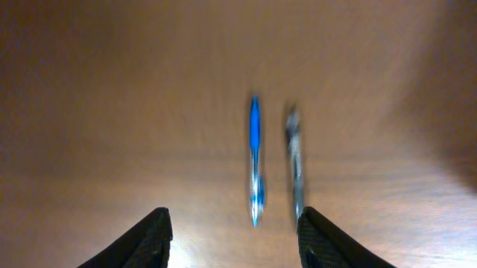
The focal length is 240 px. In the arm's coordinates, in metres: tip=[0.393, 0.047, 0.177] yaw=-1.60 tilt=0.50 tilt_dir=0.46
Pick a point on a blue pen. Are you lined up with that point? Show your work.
Blue pen: at (257, 190)
Where the gripper would land: (278, 162)
Error right in the picture ≈ -0.023 m
Error up in the picture ≈ -0.033 m
Picture right, in the arm's axes = (cos(yaw), sin(yaw)) = (cos(-1.60), sin(-1.60)) = (-0.029, -1.000)
Picture up, in the arm's axes = (-sin(yaw), cos(yaw)) = (1.000, -0.029)
Move = error right * picture right + error up * picture up = -0.023 * (-0.029, -1.000) + (-0.033) * (1.000, -0.029) = (-0.032, 0.024) m
Target = tip + move = (0.393, 0.047) + (-0.032, 0.024) = (0.361, 0.071) m
Length of the move = sqrt((-0.032)^2 + 0.024^2) = 0.040 m
Lined up (within 0.02 m)? 0.040 >= 0.02, so no
